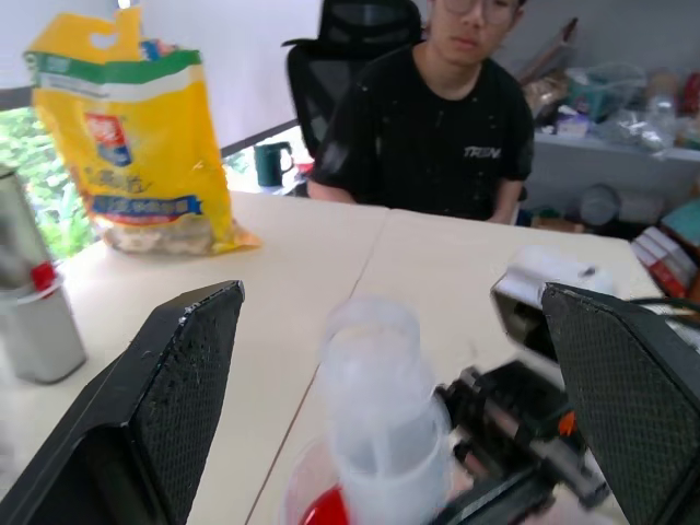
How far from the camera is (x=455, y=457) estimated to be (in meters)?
0.22

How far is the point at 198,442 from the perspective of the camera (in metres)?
0.07

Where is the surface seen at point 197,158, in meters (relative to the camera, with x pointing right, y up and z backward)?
(-0.177, 0.128, -0.504)

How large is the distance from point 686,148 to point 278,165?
132.2cm

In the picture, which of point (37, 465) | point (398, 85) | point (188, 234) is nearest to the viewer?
point (37, 465)

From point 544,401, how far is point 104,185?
503mm

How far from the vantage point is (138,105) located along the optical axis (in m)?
0.45

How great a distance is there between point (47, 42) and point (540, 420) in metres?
0.58

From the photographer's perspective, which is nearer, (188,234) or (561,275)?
(561,275)

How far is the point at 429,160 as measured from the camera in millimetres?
946

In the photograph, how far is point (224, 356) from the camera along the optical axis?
89mm

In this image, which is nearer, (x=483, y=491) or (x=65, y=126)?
(x=483, y=491)

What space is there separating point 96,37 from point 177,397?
51.7 cm

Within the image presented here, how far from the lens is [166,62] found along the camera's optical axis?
17.57 inches

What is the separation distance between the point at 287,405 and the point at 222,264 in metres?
0.25

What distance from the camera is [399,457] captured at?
0.14 meters

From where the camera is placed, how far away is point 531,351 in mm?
203

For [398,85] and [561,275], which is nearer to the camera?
[561,275]

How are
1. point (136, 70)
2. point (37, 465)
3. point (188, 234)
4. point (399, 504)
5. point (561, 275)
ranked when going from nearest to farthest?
point (37, 465)
point (399, 504)
point (561, 275)
point (136, 70)
point (188, 234)

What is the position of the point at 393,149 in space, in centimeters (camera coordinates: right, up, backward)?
(9.8, 25.6, -93.6)

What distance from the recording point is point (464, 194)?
1003mm

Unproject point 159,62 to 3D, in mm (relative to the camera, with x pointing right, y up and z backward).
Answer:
(-195, 212, -441)

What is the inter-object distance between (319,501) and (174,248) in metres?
0.40
